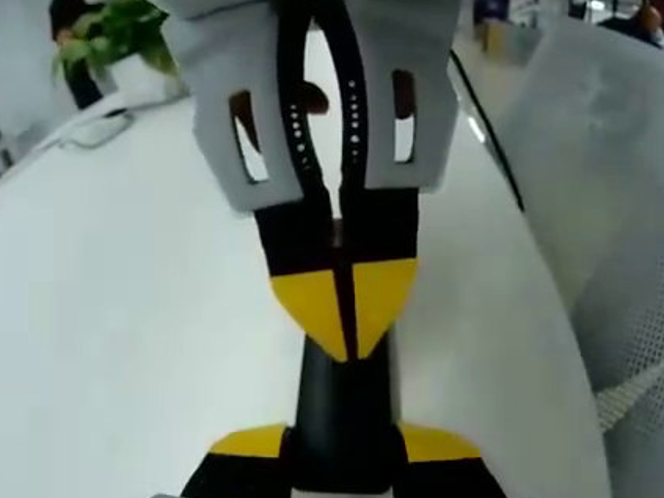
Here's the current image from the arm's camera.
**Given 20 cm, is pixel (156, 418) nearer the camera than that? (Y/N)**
Y

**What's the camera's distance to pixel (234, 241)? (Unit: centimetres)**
22.2 cm or so.

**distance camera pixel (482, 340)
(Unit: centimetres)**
The camera is 14.7 cm from pixel (482, 340).

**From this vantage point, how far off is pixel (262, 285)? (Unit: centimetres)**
18.9 cm, roughly.

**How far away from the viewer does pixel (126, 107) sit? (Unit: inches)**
About 24.3 in.

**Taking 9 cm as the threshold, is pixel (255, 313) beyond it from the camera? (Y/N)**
Y

